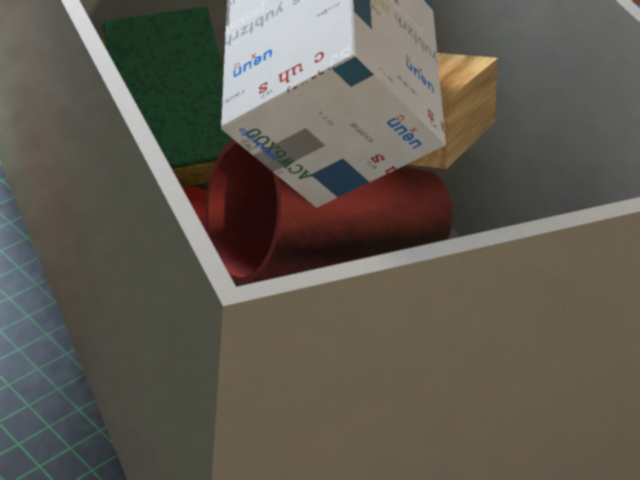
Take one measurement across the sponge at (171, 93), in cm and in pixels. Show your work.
Actual size ≈ 10.0 cm
Opposite edges: (152, 14), (193, 184)
Apparent size = √((193 - 152)² + (184 - 14)²) = 175 px
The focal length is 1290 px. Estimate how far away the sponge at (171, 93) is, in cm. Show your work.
Depth = focal length × actual size / apparent size = 1290 × 10.0 / 175 = 73.7 cm
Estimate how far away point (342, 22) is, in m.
0.525
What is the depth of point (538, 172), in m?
0.715
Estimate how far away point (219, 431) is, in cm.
47.7
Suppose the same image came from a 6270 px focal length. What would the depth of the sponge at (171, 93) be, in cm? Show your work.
Depth = focal length × actual size / apparent size = 6270 × 10.0 / 175 = 358.3 cm
